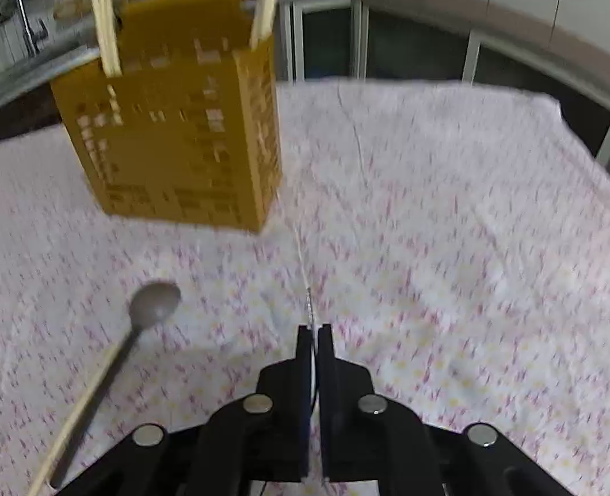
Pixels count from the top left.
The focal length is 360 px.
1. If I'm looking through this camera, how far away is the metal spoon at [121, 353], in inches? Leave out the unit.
7.8
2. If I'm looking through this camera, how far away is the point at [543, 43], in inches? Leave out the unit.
27.2
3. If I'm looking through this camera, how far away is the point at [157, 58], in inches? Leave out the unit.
9.5
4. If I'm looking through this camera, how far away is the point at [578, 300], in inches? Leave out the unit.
8.0
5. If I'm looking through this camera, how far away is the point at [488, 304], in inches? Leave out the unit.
8.3
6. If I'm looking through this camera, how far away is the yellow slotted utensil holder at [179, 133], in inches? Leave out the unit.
8.2
